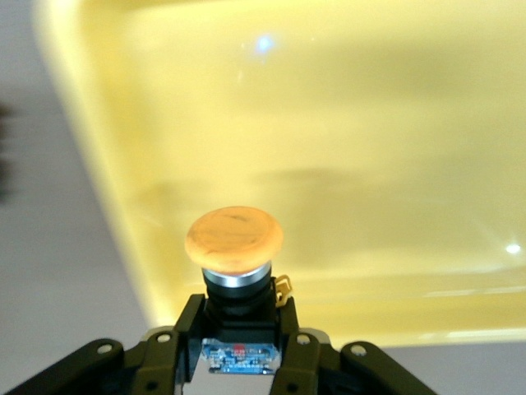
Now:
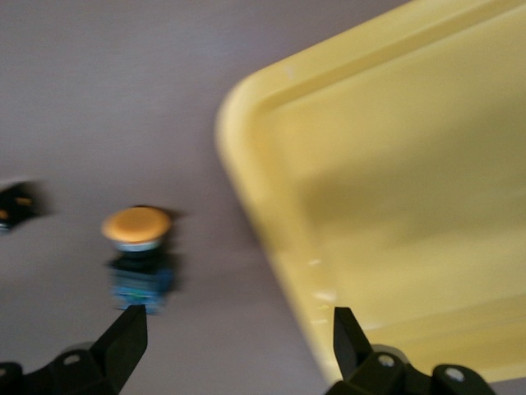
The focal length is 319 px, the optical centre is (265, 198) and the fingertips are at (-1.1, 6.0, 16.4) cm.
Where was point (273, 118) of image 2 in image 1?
[128, 20]
